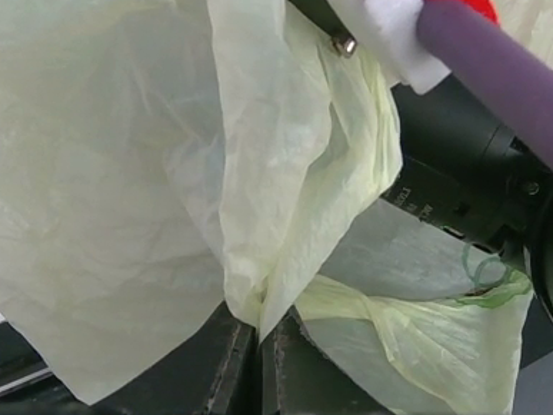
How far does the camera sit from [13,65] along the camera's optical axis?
0.238 m

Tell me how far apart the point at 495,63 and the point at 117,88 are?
17.5 cm

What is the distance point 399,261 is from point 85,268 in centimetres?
14.2

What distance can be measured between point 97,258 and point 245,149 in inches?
5.12

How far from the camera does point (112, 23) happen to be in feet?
0.766

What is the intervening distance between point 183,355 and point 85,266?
6.09 inches

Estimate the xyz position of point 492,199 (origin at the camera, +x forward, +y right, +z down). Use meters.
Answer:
(0.172, 0.060, -0.002)

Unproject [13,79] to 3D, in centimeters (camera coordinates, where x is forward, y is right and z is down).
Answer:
(23.9, -10.1, -4.9)

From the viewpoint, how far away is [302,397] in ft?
0.263

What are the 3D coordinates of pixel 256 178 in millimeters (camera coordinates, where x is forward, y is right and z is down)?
(128, -4, -6)

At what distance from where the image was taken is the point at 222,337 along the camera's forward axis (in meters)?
0.107

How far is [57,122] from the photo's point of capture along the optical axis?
0.243 m

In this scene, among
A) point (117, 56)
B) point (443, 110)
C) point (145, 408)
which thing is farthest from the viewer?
point (117, 56)

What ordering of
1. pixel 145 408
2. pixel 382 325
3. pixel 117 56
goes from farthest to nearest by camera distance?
pixel 382 325 > pixel 117 56 > pixel 145 408

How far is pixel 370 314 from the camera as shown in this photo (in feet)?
0.925

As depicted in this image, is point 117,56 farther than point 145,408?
Yes

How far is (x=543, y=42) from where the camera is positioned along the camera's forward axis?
33.3cm

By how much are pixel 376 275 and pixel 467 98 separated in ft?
0.453

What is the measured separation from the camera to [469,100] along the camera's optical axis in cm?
16.8

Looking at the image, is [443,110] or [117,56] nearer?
[443,110]

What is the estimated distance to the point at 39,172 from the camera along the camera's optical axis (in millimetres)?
245

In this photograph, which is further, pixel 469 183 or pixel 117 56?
pixel 117 56
